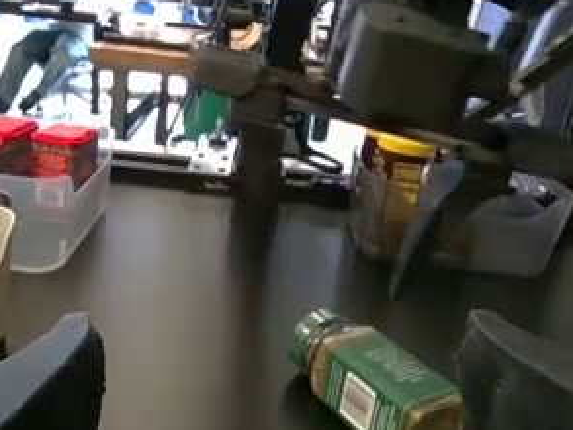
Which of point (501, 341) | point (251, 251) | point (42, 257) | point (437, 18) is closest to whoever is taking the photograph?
point (501, 341)

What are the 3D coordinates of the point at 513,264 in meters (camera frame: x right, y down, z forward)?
(0.215, 0.049, 0.630)

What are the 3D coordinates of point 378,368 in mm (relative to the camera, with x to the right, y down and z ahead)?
(51, 86, 360)

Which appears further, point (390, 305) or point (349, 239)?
point (349, 239)

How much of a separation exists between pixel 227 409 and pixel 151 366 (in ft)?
0.211

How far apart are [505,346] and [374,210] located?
0.530 m

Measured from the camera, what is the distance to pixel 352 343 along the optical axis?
38.0 cm

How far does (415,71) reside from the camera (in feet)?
0.916

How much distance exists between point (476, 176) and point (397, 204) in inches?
11.78

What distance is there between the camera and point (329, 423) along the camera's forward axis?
38.6 centimetres

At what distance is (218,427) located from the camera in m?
0.364

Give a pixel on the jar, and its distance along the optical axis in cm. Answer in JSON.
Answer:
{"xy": [382, 391], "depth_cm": 34.1}

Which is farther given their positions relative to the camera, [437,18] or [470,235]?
[470,235]

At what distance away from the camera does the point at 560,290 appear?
24.28 inches

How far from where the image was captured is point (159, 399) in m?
0.379

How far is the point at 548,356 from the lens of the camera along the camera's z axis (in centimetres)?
8.9

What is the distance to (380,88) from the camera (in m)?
0.274

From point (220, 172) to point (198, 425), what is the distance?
1.421 feet
